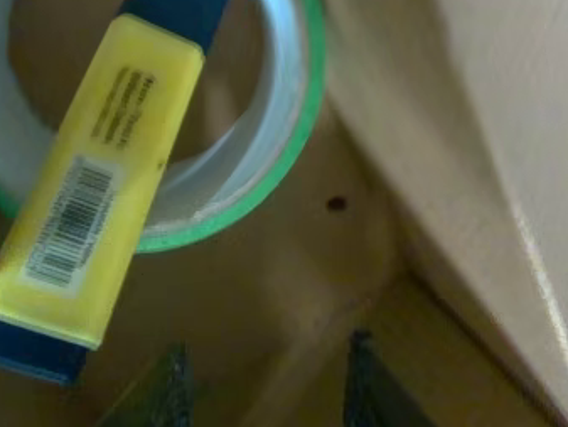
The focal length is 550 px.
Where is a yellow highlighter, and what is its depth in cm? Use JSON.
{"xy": [44, 304], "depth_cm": 10.7}
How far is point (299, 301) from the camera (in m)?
0.20
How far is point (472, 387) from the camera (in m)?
0.15
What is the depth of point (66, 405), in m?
0.19
